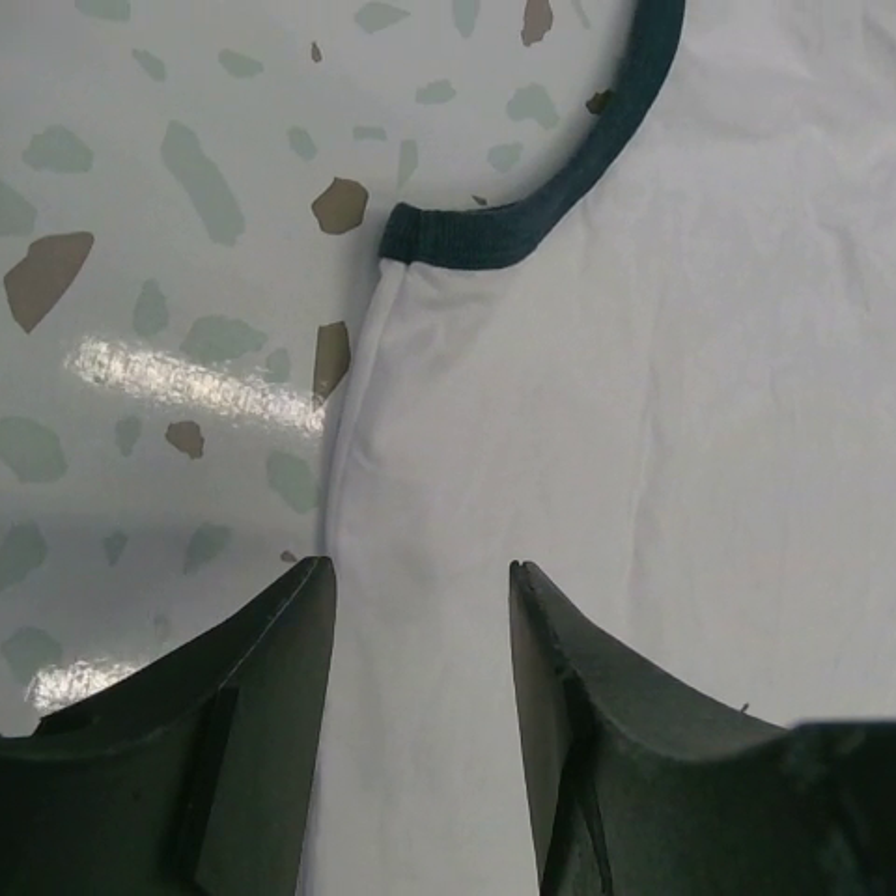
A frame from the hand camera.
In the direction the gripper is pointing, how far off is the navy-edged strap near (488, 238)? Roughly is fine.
12 cm
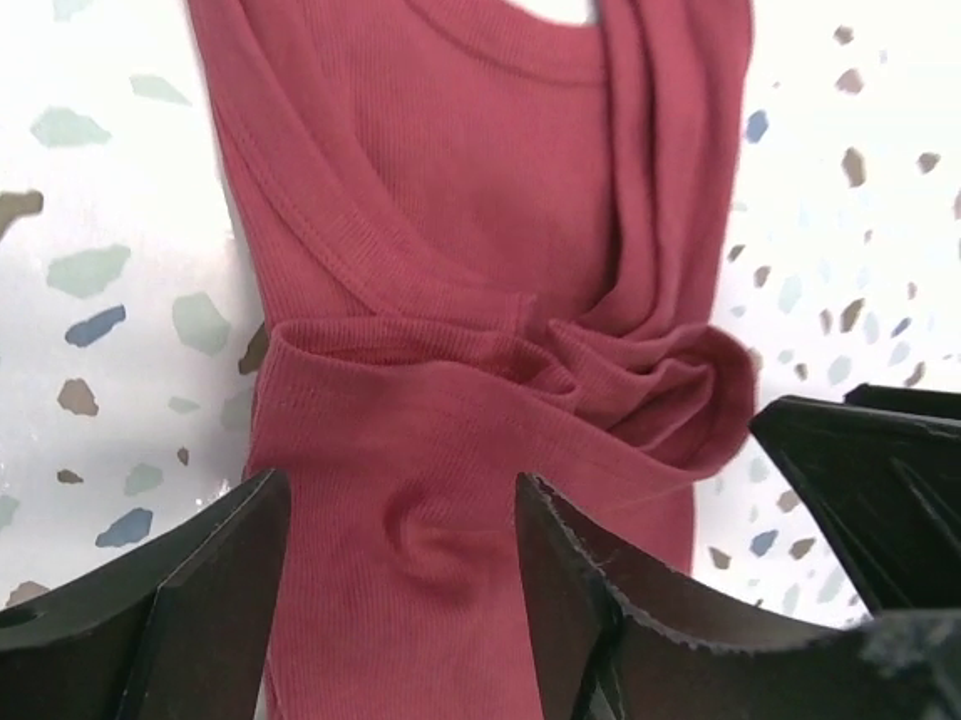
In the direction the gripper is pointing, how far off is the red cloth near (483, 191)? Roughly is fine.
11 cm
